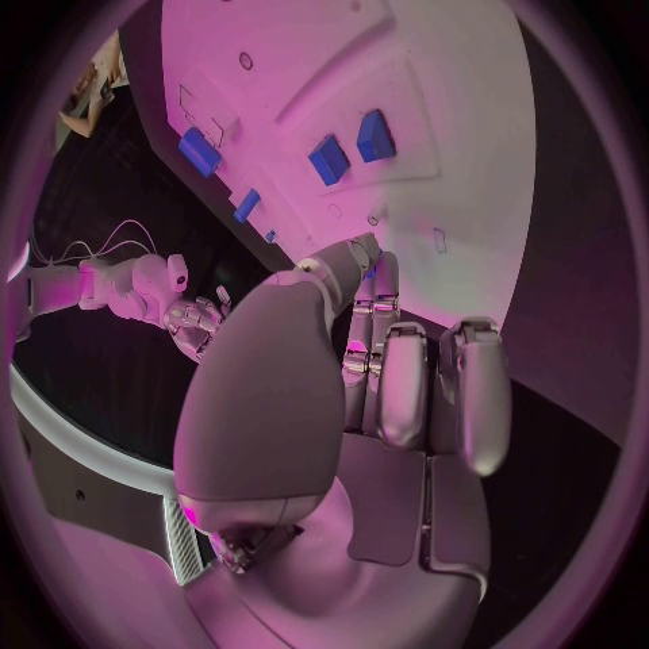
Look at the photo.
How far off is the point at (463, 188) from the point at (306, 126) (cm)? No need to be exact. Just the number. 11
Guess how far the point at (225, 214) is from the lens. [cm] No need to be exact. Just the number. 48
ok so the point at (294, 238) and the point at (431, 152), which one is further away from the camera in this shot point at (294, 238)
